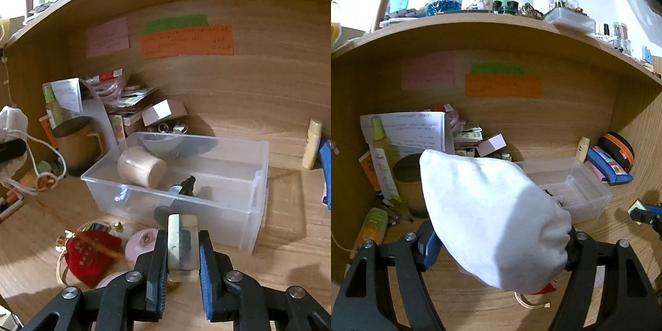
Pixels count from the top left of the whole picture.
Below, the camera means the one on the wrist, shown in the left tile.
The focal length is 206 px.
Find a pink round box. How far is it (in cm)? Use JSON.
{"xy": [144, 241], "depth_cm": 21.7}
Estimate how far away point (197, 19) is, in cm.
30.6
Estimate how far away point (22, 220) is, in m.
0.33
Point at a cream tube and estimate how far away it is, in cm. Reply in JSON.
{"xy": [312, 145], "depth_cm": 32.8}
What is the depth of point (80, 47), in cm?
42.7
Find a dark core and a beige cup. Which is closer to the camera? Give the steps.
Dark core: at (180, 248), depth ≈ 10.1 cm
Beige cup: at (140, 165), depth ≈ 32.8 cm
Comparison: 10.1 < 32.8
Closer to the camera: dark core
